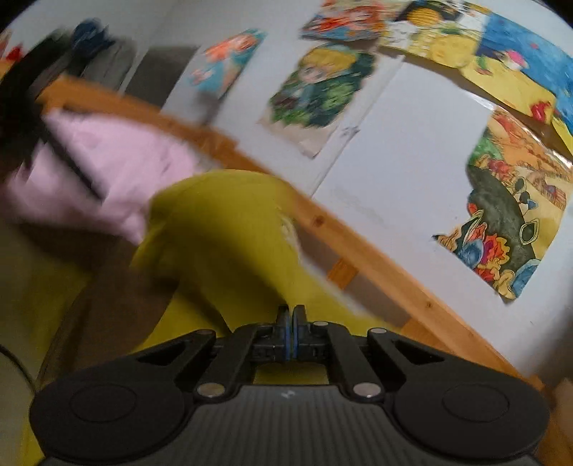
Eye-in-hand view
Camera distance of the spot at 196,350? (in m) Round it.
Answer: I'd say 0.07 m.
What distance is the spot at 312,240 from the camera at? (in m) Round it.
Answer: 0.57 m, roughly.
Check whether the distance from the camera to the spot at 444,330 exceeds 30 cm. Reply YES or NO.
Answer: YES
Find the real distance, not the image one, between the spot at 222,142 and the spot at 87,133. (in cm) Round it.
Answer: Approximately 44 cm.
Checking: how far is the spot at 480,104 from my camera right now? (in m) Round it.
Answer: Looks like 0.46 m.
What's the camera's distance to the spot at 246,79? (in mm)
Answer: 845 mm from the camera.
